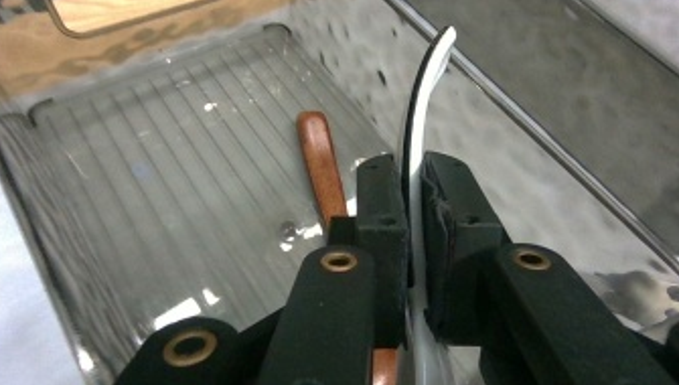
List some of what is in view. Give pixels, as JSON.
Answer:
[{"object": "white spoon", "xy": [422, 106]}]

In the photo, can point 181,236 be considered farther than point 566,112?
No

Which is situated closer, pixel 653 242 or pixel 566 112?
pixel 653 242

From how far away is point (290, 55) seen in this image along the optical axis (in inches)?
10.37

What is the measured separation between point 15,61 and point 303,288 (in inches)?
8.17

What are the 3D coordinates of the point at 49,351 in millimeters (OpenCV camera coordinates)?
(-109, 60, 173)

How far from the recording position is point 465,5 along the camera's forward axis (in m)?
0.260

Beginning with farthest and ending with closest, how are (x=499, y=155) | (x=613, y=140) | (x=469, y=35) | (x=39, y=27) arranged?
(x=469, y=35) > (x=613, y=140) > (x=39, y=27) > (x=499, y=155)

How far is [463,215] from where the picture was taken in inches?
3.12

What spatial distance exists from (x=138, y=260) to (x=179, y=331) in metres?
0.143

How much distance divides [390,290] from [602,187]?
214 mm

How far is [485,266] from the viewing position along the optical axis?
7.4cm

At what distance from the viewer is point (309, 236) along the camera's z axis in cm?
20.6

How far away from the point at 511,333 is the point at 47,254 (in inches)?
4.42

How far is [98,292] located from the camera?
0.156 m

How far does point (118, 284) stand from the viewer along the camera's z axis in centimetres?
18.5

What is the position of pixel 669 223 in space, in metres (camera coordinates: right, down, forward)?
(0.171, 0.016, 0.217)

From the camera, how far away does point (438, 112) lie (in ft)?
0.638
